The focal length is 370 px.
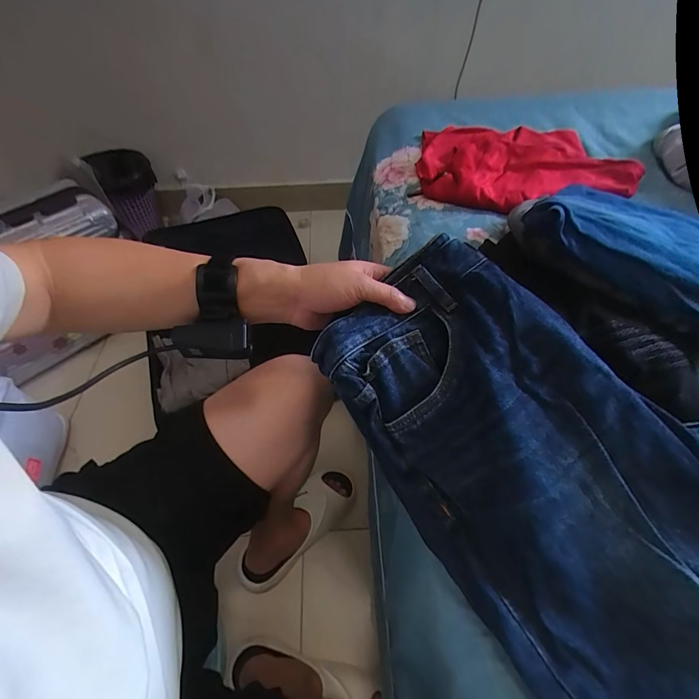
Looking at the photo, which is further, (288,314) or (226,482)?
(226,482)

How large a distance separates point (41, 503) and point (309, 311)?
0.239 metres

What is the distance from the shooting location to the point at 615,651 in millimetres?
261

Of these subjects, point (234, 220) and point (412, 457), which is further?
point (234, 220)

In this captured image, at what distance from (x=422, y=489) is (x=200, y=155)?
90.5 cm

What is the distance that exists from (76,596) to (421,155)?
741 mm

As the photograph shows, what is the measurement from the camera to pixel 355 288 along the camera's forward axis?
1.129ft

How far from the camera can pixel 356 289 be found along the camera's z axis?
1.131 ft

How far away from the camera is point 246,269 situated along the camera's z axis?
35.1cm

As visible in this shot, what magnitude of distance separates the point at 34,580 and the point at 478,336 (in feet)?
1.115

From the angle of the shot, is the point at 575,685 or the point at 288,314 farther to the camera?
the point at 288,314

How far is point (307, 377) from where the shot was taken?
1.496 feet

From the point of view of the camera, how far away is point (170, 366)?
0.850 m

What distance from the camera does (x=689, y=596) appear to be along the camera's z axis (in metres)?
0.265

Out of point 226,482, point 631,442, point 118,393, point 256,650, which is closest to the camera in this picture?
point 631,442

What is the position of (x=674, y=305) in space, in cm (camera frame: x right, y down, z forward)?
(33.8, -4.6, 38.6)

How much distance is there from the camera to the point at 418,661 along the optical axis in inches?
14.81

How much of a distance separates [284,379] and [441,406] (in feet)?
0.673

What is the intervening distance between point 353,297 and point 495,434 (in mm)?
174

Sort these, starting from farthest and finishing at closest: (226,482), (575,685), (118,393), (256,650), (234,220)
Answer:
(234,220) → (118,393) → (256,650) → (226,482) → (575,685)

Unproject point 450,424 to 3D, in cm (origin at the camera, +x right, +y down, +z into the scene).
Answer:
(9.1, 6.7, 33.3)

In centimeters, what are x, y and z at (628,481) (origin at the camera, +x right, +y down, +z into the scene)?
(22.8, 10.8, 30.2)

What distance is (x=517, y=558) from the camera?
287 millimetres
